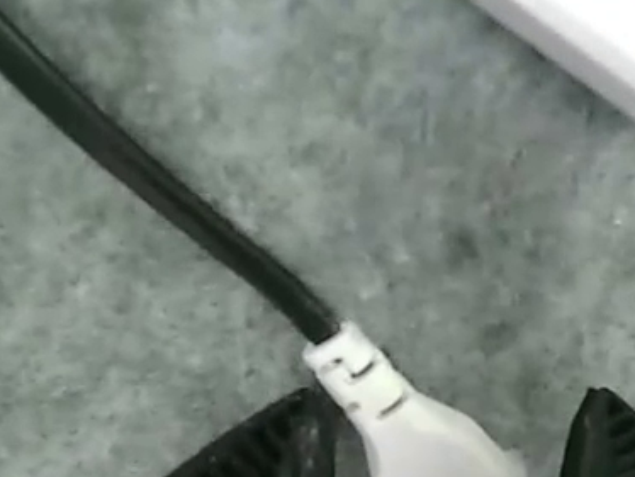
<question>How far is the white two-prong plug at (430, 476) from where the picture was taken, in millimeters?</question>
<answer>118 millimeters</answer>
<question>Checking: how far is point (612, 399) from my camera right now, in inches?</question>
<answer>4.5 inches</answer>
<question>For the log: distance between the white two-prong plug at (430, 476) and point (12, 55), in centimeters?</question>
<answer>8.2 centimeters</answer>
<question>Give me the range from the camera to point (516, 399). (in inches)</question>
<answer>5.1 inches</answer>
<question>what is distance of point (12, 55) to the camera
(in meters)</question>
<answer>0.094 meters</answer>
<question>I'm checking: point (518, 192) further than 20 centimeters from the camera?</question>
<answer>no</answer>
